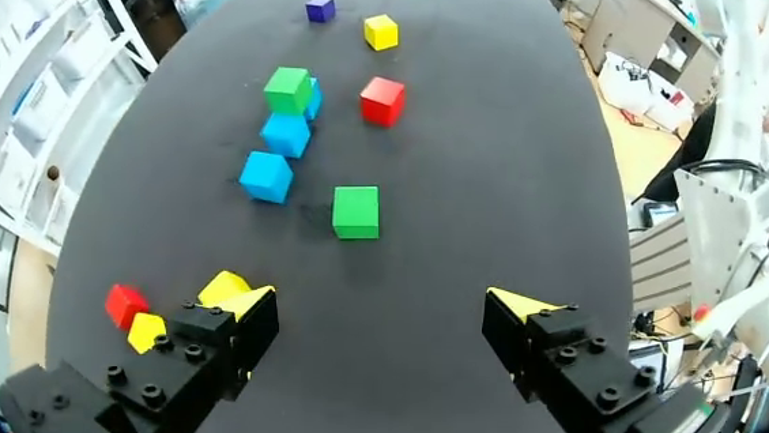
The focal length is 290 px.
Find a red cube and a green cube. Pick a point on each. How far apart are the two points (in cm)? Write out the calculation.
Red cube: at (383, 98), depth ~ 24.4 cm
Green cube: at (355, 202), depth ~ 20.1 cm
Offset in the image plane ~ 9.1 cm
Depth offset = 24.4 - 20.1 = 4.3 cm
Distance = sqrt(offset in the image plane**2 + depth offset**2) = sqrt(9.1**2 + 4.3**2) = 10.1 cm
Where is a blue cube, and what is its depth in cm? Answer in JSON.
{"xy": [267, 174], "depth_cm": 21.2}
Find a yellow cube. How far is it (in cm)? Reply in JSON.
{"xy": [380, 30], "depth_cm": 29.9}
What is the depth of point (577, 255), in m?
0.20
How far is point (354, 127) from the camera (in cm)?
26.7
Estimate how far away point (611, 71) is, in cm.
122.3
